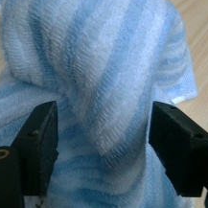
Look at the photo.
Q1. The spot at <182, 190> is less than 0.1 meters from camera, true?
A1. yes

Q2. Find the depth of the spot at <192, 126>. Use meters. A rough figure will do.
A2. roughly 0.08 meters

